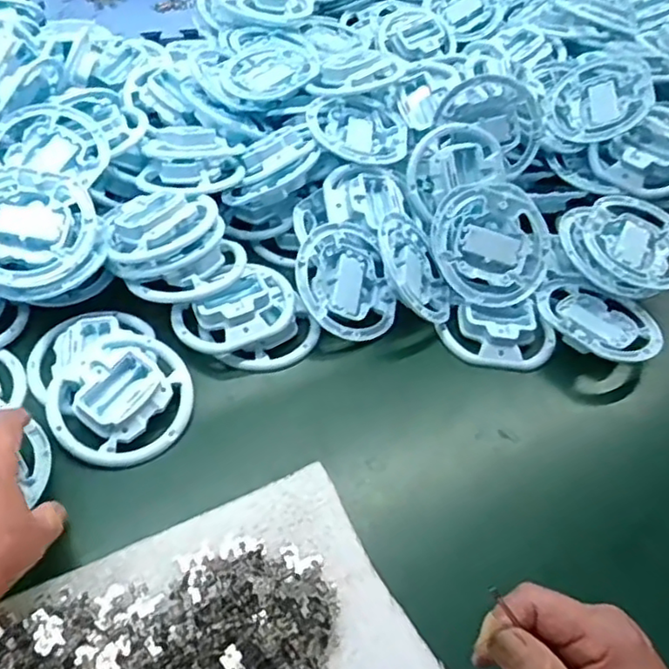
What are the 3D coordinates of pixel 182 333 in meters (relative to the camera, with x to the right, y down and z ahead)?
(-0.128, -0.002, 0.540)

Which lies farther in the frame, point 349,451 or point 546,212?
point 546,212

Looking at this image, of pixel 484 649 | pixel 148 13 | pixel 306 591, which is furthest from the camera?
pixel 148 13

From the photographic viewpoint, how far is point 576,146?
679 millimetres

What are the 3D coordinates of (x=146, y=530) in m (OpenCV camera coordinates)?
(-0.129, 0.134, 0.448)

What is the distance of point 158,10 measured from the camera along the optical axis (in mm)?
994

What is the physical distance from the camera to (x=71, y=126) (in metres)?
0.60

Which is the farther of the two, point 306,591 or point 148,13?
point 148,13

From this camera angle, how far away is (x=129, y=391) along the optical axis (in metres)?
0.48

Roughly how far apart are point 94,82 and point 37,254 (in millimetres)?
292

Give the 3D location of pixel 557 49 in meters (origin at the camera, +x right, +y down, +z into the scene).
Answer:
(0.261, -0.337, 0.765)

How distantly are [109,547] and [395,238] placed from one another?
346 millimetres

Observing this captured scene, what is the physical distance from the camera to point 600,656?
1.117 ft

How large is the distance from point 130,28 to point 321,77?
16.85 inches

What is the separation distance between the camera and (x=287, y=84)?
69.2cm

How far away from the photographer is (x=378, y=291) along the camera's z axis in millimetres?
599

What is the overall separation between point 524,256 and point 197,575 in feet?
1.28

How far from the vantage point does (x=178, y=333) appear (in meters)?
0.54

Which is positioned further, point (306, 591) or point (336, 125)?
point (336, 125)

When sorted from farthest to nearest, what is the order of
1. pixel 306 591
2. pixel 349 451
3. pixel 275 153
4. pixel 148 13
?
1. pixel 148 13
2. pixel 275 153
3. pixel 349 451
4. pixel 306 591

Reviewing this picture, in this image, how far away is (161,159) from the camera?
2.001 feet

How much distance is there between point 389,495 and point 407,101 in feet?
1.36

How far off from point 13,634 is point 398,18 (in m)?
0.85
